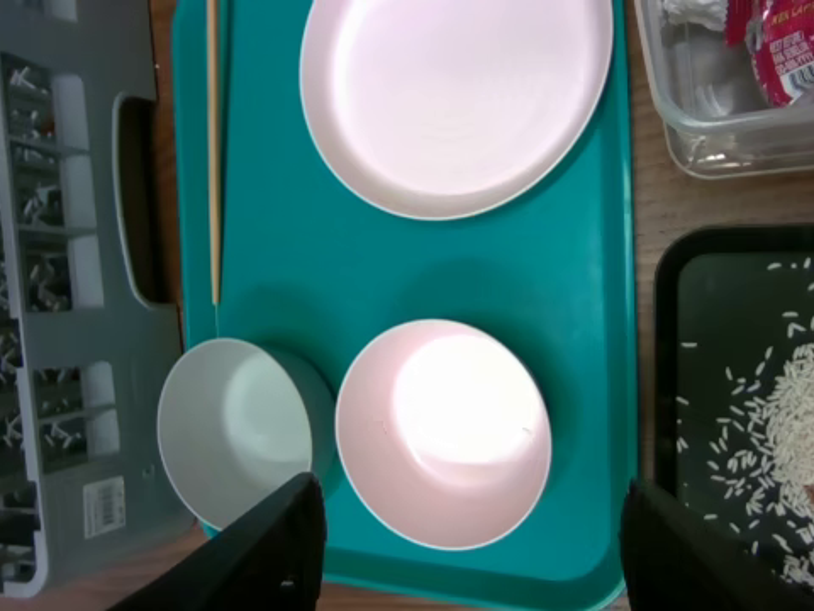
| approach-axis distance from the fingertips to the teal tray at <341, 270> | 25.9cm. |
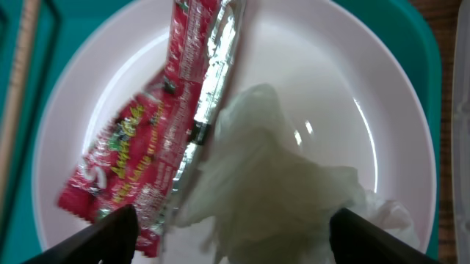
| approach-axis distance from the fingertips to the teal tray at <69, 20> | 10.0cm. |
